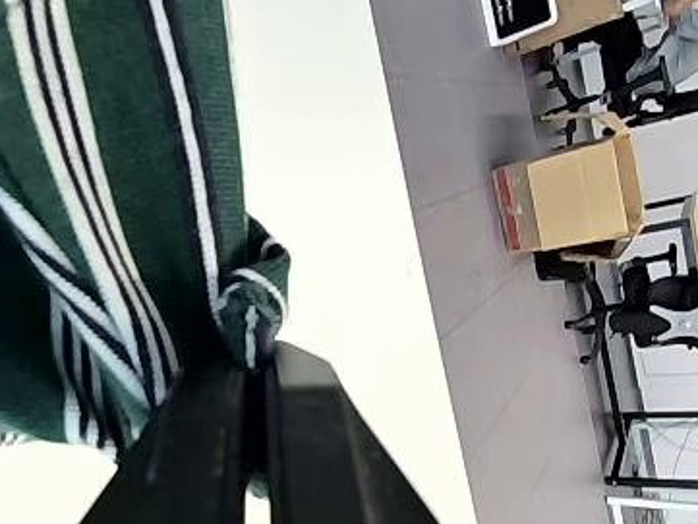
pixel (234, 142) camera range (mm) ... 95
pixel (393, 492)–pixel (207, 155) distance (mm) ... 56
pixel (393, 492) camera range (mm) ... 63
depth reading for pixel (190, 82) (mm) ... 91
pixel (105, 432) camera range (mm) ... 93
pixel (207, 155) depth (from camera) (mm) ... 90
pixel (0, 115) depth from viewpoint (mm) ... 78
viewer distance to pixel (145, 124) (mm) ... 87
